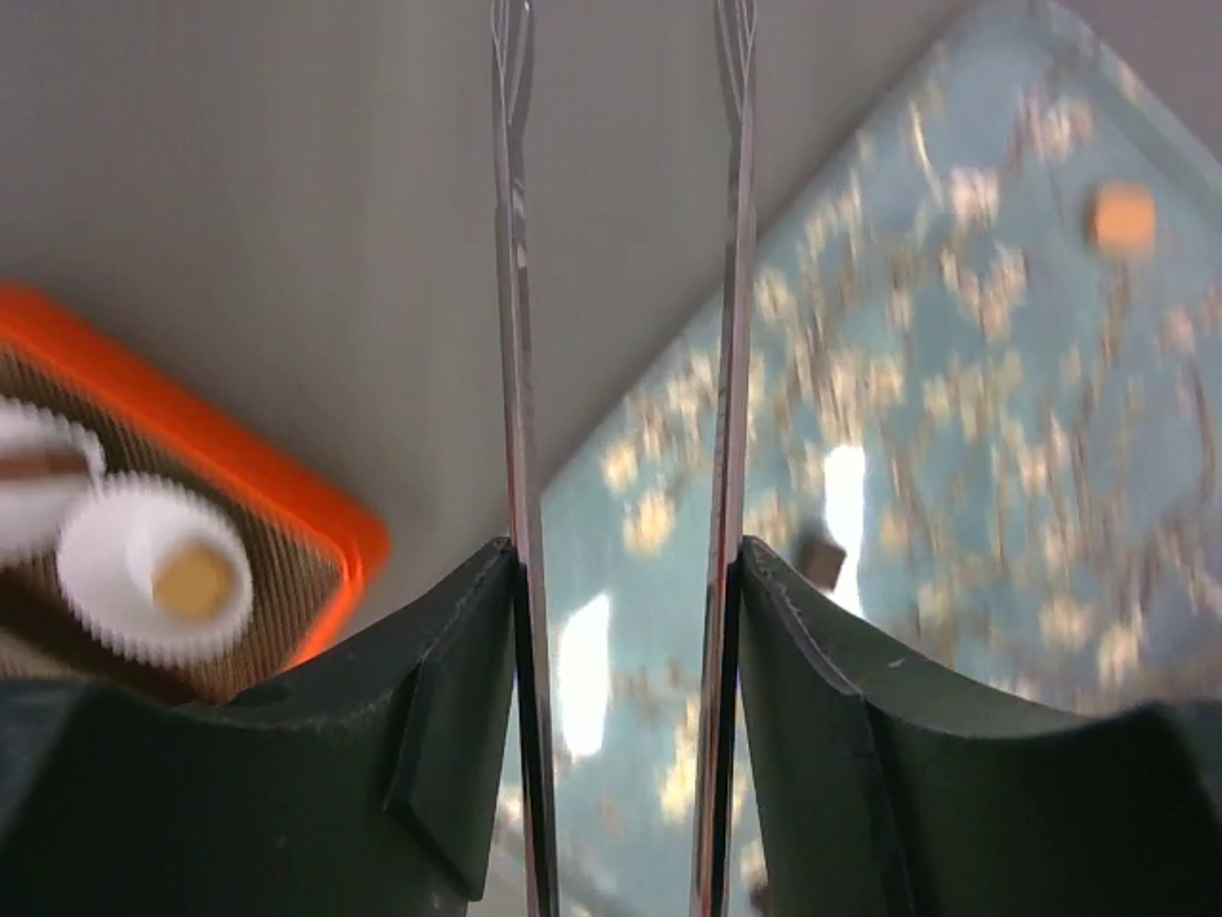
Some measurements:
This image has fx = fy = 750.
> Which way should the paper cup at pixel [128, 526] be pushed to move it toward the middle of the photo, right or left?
right
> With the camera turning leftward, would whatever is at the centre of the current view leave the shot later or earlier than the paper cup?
earlier
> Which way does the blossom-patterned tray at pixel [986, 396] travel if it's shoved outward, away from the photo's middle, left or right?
right
